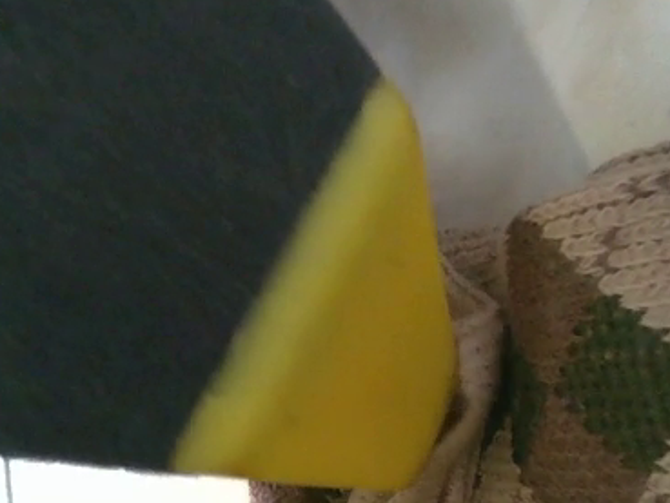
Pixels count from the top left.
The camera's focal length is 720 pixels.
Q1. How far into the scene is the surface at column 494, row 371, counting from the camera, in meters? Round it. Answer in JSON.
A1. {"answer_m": 0.09}

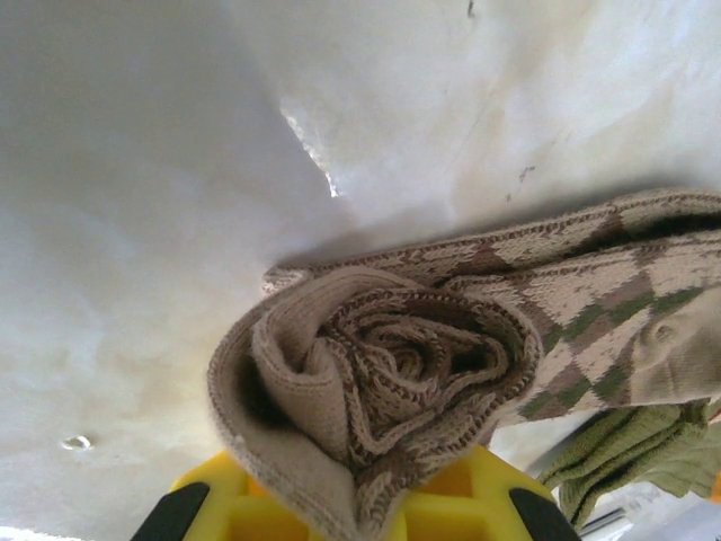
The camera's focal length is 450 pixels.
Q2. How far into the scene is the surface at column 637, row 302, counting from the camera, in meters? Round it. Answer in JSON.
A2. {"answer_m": 0.11}

